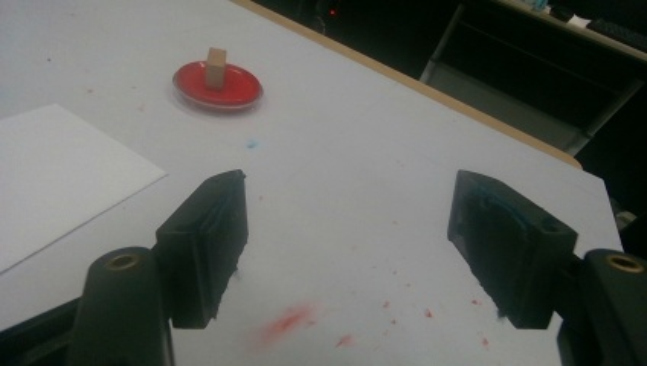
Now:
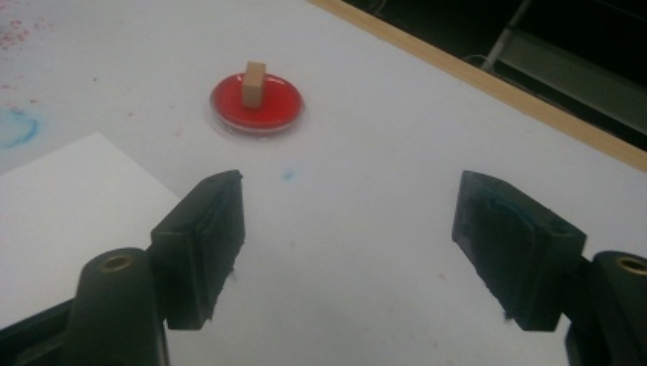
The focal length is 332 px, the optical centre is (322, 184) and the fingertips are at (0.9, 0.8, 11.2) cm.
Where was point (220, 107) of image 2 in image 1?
[183, 86]
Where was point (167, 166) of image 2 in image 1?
[132, 135]
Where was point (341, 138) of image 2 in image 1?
[297, 118]
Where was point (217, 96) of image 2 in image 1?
[180, 77]
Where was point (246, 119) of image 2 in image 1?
[209, 97]
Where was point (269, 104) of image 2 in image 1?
[230, 87]
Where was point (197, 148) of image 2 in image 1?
[162, 121]
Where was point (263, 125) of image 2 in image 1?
[225, 103]
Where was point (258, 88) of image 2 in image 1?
[222, 69]
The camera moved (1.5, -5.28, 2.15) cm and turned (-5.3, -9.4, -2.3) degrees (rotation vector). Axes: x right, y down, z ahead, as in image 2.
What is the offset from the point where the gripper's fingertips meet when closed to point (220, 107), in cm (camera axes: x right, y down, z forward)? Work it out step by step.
In image 1: (183, 86)
Lens distortion: small
Without the rotation = (183, 86) rotated by (5.3, 9.4, 2.3) degrees = (245, 53)
Disparity in y = 53 - 107 = -54 px
Pixels from centre = 53 - 184 = -131 px
Depth = (focal length * move down - pixels from centre * move ahead) / disparity = (332 * (-5.28) - (-131) * 2.15) / (-54) = (-1752.96 - (-281.65)) / (-54) = -1471.31 / (-54) = 27.2 cm
Right of the camera = (x - centre x) * depth / focal length = (220 - 322) * 27.2 / 332 = -8.4 cm
Down from the camera = (y - centre y) * depth / focal length = (107 - 184) * 27.2 / 332 = -6.3 cm
From the fingertips = (right, down, depth) - fingertips = (-8.4, -6.3, 27.2) - (0.9, 0.8, 11.2) = (-9.3, -7.1, 16.0) cm
Between the fingers? no
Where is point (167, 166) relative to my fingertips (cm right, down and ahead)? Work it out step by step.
In image 1: (132, 135)
Lens distortion: small
Without the rotation = (132, 135) rotated by (5.3, 9.4, 2.3) degrees = (199, 102)
Disparity in y = 102 - 166 = -64 px
Pixels from centre = 102 - 184 = -82 px
Depth = (focal length * move down - pixels from centre * move ahead) / disparity = (332 * (-5.28) - (-82) * 2.15) / (-64) = (-1752.96 - (-176.3)) / (-64) = -1576.66 / (-64) = 24.6 cm
Right of the camera = (x - centre x) * depth / focal length = (167 - 322) * 24.6 / 332 = -11.5 cm
Down from the camera = (y - centre y) * depth / focal length = (166 - 184) * 24.6 / 332 = -1.3 cm
From the fingertips = (right, down, depth) - fingertips = (-11.5, -1.3, 24.6) - (0.9, 0.8, 11.2) = (-12.4, -2.1, 13.4) cm
Between the fingers? no
